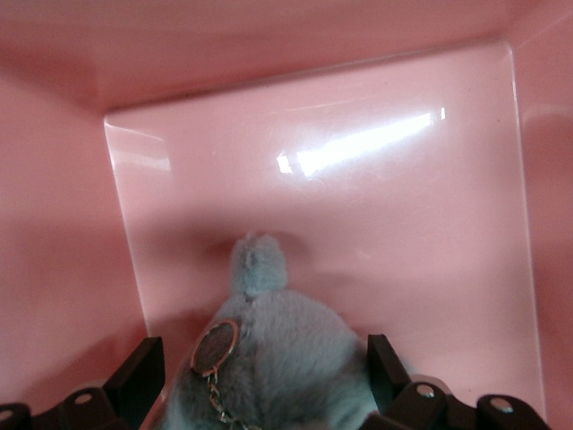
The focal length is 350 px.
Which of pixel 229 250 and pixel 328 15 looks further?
pixel 229 250

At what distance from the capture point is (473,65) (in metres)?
0.174

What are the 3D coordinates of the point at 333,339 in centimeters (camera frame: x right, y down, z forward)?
(1.9, 5.2, 14.7)

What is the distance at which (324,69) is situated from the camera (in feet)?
0.575

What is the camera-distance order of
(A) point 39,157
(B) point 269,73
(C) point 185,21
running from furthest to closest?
1. (B) point 269,73
2. (A) point 39,157
3. (C) point 185,21

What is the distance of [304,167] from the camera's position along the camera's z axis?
0.604ft

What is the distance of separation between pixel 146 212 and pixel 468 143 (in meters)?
0.177

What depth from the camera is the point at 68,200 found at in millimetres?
158

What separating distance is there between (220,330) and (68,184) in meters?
0.097

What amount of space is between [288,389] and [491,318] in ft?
0.412

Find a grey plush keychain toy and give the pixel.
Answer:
(268, 359)

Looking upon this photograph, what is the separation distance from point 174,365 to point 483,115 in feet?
0.718

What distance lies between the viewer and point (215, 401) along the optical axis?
13.1 cm

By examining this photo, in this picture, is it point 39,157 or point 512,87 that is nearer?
point 39,157

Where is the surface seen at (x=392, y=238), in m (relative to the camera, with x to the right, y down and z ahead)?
(0.056, 0.012, 0.187)

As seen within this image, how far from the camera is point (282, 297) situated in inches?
6.39

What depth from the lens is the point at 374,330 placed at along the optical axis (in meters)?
0.193

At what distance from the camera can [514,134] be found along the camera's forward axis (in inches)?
6.99
